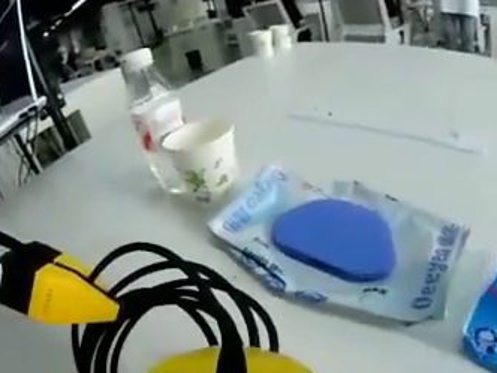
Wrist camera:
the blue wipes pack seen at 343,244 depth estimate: 24 centimeters
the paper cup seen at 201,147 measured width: 6 centimeters
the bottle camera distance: 32 centimeters
